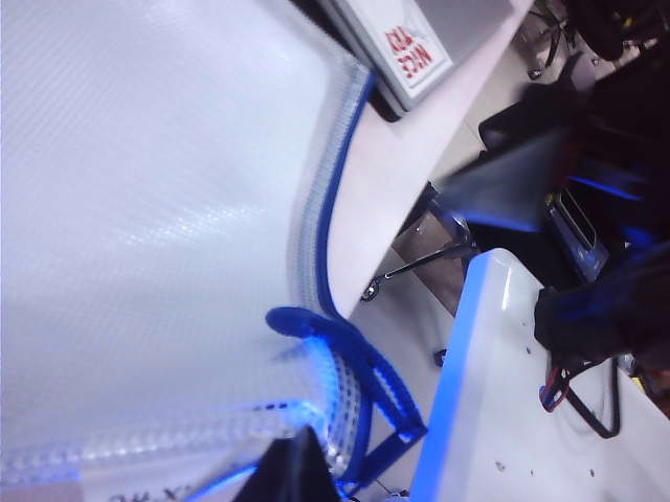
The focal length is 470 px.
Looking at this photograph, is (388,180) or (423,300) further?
(423,300)

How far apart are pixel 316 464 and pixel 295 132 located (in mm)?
228

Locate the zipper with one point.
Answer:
(356, 349)

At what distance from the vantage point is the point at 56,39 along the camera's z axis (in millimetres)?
203

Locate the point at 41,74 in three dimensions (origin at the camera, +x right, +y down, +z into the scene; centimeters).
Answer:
(-12.3, -7.2, 19.4)

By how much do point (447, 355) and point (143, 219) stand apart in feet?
0.769

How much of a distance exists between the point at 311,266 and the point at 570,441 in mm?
259

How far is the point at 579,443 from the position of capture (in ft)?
1.223

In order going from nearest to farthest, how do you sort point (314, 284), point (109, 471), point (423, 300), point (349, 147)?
point (109, 471)
point (314, 284)
point (349, 147)
point (423, 300)

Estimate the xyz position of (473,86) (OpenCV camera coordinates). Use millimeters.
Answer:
(125, -161, 460)

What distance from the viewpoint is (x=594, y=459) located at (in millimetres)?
379

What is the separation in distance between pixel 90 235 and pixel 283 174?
4.31 inches

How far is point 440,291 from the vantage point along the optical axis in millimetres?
1520

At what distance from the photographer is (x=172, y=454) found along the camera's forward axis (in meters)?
0.178

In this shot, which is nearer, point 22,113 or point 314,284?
point 22,113

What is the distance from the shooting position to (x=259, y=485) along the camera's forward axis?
7.8 cm

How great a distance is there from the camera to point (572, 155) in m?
0.194

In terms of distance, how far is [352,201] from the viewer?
11.64 inches
